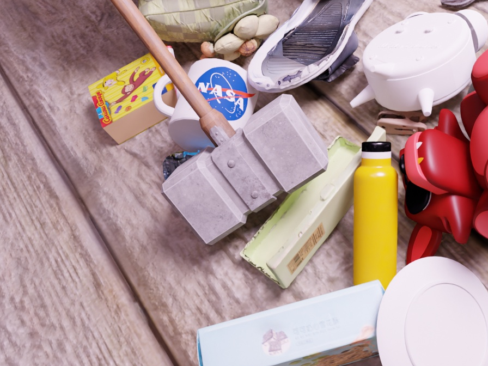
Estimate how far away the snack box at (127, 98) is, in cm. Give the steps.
Endpoints: (100, 125), (172, 85)
Physical span: about 11.6 cm
Apparent span = sqrt((172 - 100)^2 + (125 - 85)^2) = 82 px
Focal length: about 500 px
Depth = focal length * physical span / apparent span = 500 * 11.6 / 82 = 70.7 cm
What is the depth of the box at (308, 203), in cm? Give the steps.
Endpoints: (360, 147), (259, 270)
Physical span: about 17.3 cm
Apparent span = sqrt((360 - 259)^2 + (270 - 147)^2) = 159 px
Depth = focal length * physical span / apparent span = 500 * 17.3 / 159 = 54.4 cm
